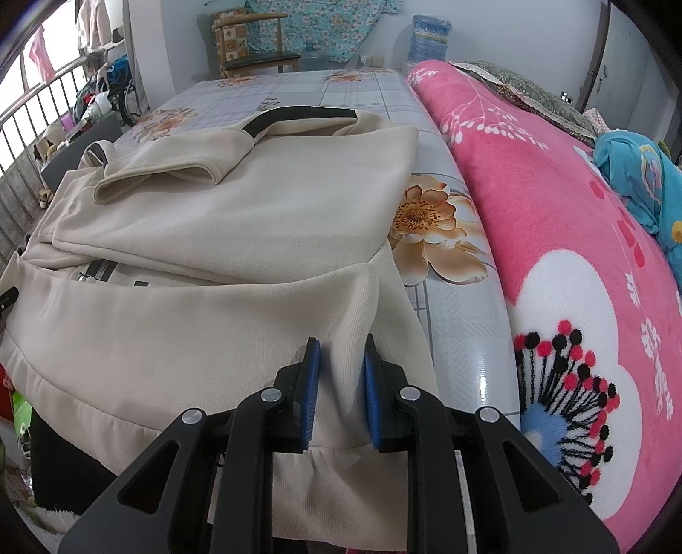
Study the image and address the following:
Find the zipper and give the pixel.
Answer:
(98, 270)

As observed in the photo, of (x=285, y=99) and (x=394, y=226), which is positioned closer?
(x=394, y=226)

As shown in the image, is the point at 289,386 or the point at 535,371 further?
the point at 535,371

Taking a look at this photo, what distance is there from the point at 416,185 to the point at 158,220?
208 millimetres

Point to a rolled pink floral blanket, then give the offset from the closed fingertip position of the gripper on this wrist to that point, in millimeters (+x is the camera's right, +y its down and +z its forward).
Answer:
(554, 255), offset (159, -56, 15)

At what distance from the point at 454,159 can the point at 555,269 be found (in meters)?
0.19

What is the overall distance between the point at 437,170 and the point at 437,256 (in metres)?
0.11

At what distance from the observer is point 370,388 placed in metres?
0.09

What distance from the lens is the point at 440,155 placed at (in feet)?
0.77

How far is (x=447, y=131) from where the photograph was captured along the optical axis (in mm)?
300

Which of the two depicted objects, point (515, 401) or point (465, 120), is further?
point (465, 120)

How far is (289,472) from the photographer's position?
0.10 metres

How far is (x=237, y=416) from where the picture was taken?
66mm

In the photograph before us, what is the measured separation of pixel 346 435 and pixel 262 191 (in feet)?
0.54

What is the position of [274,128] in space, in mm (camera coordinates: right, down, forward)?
(-60, -145, 213)

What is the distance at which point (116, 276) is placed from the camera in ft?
0.50

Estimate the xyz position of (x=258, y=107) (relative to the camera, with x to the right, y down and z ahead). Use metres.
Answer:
(-0.126, -0.278, 0.337)

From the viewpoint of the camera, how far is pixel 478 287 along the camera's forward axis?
0.474 feet

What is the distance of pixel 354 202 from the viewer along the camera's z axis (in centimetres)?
17.1
